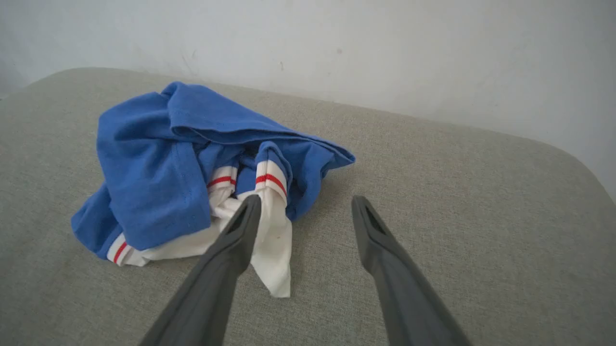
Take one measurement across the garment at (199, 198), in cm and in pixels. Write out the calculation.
True size ≈ 14.9 cm
Endpoints: (174, 257), (241, 106)
Size in pixels = sqrt((241 - 174)^2 + (257 - 106)^2) = 165 px
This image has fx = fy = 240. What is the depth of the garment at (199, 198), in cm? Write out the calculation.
Distance from the camera = focal length * true size / size in pixels = 240 * 14.9 / 165 = 21.7 cm
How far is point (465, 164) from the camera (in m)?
0.309
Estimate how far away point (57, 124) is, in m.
0.348
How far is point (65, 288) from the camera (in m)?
0.201
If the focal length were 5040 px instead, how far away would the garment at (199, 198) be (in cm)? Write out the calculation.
Distance from the camera = focal length * true size / size in pixels = 5040 * 14.9 / 165 = 455.1 cm
